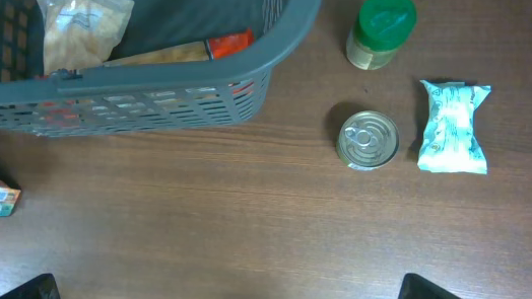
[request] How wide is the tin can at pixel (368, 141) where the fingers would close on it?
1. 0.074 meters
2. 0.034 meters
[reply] 1. 0.074 meters
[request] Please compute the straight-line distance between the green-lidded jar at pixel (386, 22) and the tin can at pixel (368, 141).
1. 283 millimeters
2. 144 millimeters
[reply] 2. 144 millimeters
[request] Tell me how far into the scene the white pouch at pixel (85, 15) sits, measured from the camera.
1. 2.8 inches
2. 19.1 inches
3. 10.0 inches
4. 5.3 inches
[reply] 2. 19.1 inches
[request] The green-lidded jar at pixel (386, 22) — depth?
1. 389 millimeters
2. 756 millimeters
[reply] 1. 389 millimeters
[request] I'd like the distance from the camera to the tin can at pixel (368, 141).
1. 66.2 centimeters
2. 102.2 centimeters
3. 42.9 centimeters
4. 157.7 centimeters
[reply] 3. 42.9 centimeters
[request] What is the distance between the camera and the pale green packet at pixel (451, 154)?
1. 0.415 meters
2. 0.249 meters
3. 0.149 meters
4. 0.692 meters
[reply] 1. 0.415 meters
